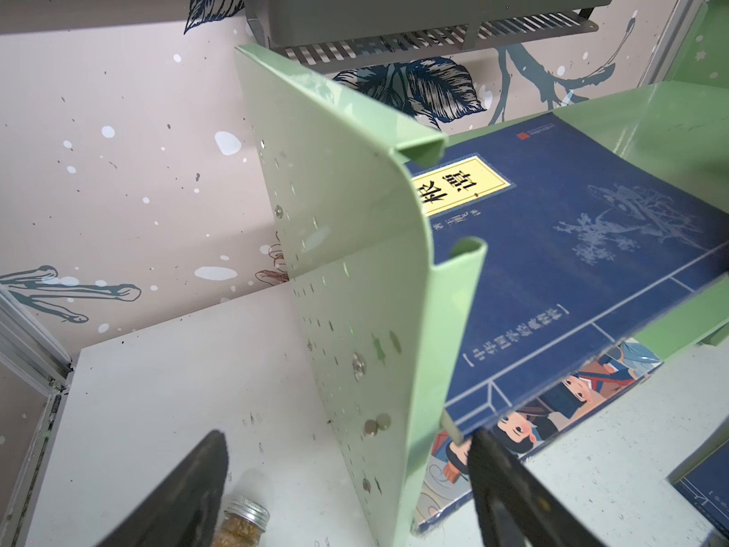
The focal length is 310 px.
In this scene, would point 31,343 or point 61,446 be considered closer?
point 61,446

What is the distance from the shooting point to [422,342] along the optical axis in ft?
0.221

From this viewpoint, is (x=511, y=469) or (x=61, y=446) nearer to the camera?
(x=511, y=469)

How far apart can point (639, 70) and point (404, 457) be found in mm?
897

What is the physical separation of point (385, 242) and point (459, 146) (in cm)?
18.3

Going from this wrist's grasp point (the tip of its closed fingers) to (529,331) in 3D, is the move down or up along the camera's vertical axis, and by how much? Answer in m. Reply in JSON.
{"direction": "up", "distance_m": 0.028}

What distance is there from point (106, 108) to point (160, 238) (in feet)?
0.551

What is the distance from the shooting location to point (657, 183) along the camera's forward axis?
194mm

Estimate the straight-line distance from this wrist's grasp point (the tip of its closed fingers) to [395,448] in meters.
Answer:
0.027

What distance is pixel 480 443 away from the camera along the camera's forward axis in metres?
0.091

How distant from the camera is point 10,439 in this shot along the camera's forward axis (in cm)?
38.1

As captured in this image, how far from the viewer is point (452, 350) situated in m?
0.075

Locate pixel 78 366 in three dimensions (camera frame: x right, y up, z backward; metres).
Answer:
(-0.430, -0.130, -0.437)

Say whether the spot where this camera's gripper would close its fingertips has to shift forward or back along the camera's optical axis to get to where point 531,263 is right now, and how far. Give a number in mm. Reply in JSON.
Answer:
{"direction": "forward", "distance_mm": 49}

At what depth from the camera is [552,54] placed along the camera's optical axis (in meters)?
0.563

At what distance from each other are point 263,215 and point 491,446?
0.472m

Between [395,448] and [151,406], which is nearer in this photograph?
[395,448]

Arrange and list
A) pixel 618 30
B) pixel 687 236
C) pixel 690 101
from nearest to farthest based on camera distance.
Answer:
pixel 687 236 → pixel 690 101 → pixel 618 30

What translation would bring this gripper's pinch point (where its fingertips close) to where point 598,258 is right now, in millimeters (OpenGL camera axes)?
(118, 56, -59)

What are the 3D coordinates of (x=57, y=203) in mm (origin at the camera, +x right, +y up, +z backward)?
(-387, 82, -361)

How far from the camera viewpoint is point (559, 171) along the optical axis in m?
0.200

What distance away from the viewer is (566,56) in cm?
57.7

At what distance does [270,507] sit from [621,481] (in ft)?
1.197

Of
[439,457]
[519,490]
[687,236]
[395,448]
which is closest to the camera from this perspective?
[519,490]

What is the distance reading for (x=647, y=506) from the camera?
32.5 centimetres

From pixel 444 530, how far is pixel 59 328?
0.580 m

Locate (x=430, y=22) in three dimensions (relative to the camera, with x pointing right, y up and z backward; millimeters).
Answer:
(60, 215, -282)
